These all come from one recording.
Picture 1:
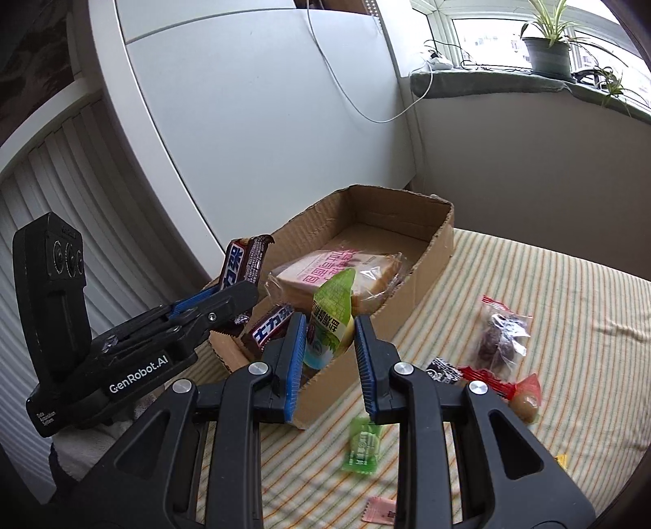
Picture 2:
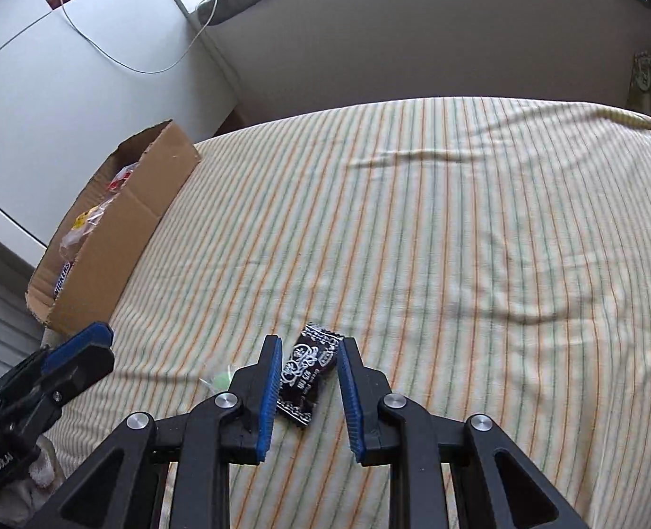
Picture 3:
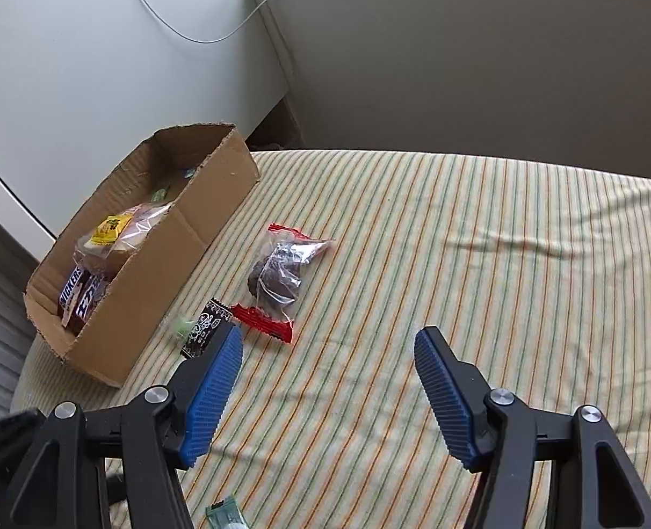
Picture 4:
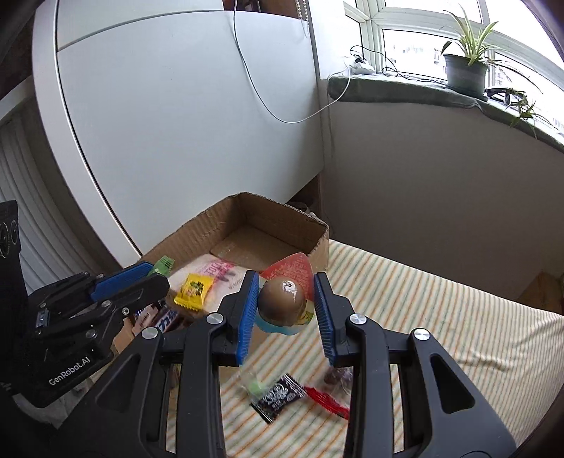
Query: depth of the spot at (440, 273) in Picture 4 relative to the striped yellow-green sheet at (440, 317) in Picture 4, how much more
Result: The range offset of the spot at (440, 273) in Picture 4 beyond the striped yellow-green sheet at (440, 317) in Picture 4 is 45.4 cm.
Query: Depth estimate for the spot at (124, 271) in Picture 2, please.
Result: The spot at (124, 271) in Picture 2 sits 23.3 cm from the camera.
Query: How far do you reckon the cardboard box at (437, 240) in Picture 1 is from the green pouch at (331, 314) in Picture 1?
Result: The straight-line distance between the cardboard box at (437, 240) in Picture 1 and the green pouch at (331, 314) in Picture 1 is 14.4 cm.
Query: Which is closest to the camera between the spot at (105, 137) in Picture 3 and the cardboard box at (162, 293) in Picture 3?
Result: In the depth comparison of the spot at (105, 137) in Picture 3 and the cardboard box at (162, 293) in Picture 3, the closer one is the cardboard box at (162, 293) in Picture 3.
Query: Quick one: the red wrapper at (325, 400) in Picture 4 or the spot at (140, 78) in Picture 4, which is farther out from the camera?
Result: Comparing the spot at (140, 78) in Picture 4 with the red wrapper at (325, 400) in Picture 4, the object at greater depth is the spot at (140, 78) in Picture 4.
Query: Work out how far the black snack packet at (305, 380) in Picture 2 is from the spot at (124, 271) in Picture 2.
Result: The distance separating the black snack packet at (305, 380) in Picture 2 and the spot at (124, 271) in Picture 2 is roughly 21.6 cm.
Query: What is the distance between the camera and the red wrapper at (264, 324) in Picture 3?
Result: From the lens, the red wrapper at (264, 324) in Picture 3 is about 21.4 cm away.
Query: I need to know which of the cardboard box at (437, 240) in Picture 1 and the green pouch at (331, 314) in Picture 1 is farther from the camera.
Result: Seen from the camera, of the cardboard box at (437, 240) in Picture 1 and the green pouch at (331, 314) in Picture 1 the further one is the cardboard box.
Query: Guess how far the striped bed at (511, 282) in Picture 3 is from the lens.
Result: In camera coordinates, the striped bed at (511, 282) in Picture 3 has a depth of 18.9 cm.
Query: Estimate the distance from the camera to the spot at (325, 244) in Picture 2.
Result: The camera sees the spot at (325, 244) in Picture 2 at a depth of 18.5 cm.
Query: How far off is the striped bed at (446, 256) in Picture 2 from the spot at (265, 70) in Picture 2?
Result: Taking depth into account, the spot at (265, 70) in Picture 2 and the striped bed at (446, 256) in Picture 2 are 71.1 cm apart.
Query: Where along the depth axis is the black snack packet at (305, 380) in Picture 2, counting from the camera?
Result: From where the picture was taken, the black snack packet at (305, 380) in Picture 2 is about 13.3 cm away.
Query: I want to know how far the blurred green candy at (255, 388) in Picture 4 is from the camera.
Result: The camera depth at the blurred green candy at (255, 388) in Picture 4 is 16.2 cm.
